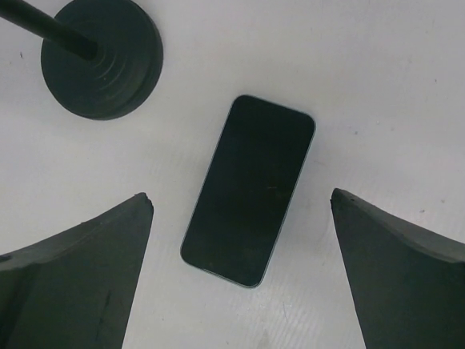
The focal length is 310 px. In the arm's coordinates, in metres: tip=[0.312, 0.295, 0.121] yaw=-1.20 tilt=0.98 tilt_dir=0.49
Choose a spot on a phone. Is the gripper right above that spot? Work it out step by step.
Phone: pixel (246, 194)
Going straight down, the gripper lands at: (264, 193)
Offset right in the picture: about -0.015 m
Offset up in the picture: about -0.002 m
Picture right, in the arm's axes = (cos(yaw), sin(yaw)) = (cos(-1.20), sin(-1.20)) = (0.362, -0.932)
Picture up, in the arm's axes = (-sin(yaw), cos(yaw)) = (0.932, 0.362)
Move = offset right * picture right + offset up * picture up = -0.015 * (0.362, -0.932) + (-0.002) * (0.932, 0.362) = (-0.007, 0.013) m
Target = tip + move = (0.312, 0.295) + (-0.007, 0.013) = (0.305, 0.308) m
Distance to move = sqrt((-0.007)^2 + 0.013^2) = 0.015 m
Lined up (within 0.02 m)? 0.015 < 0.02, so yes
